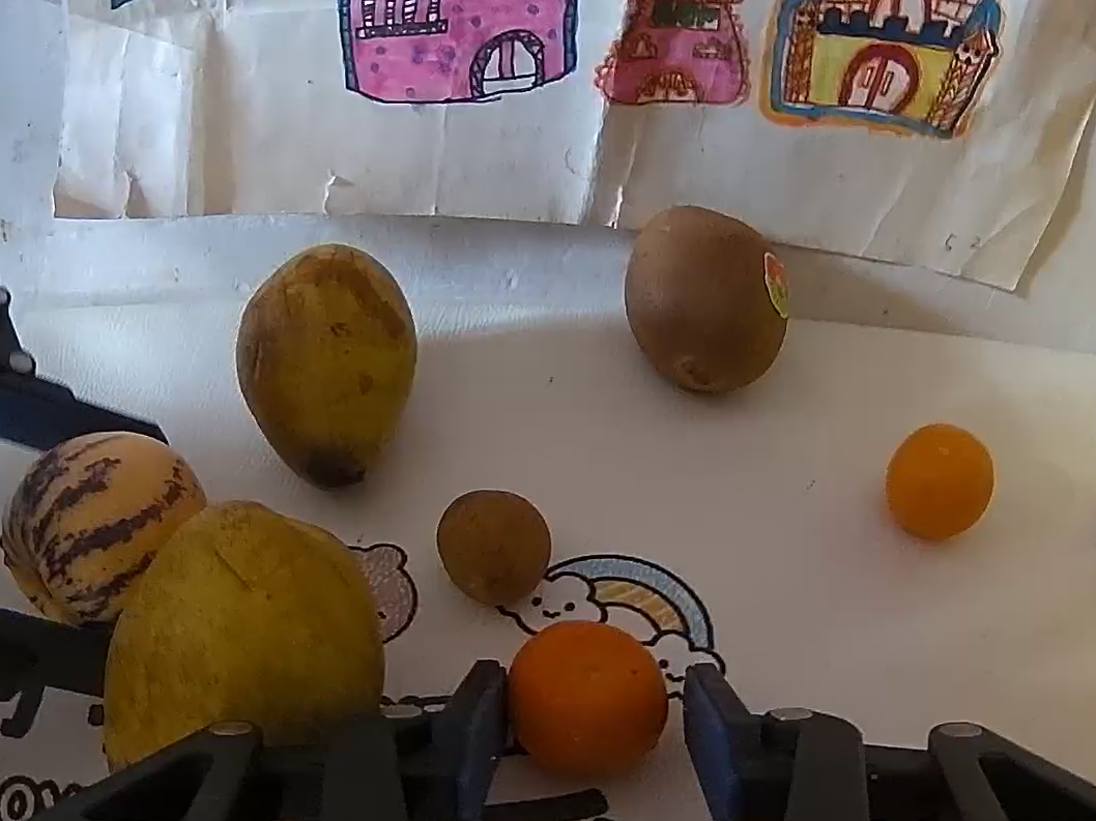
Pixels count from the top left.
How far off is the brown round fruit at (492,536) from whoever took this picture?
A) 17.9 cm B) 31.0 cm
A
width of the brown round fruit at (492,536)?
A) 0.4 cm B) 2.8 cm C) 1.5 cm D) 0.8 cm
B
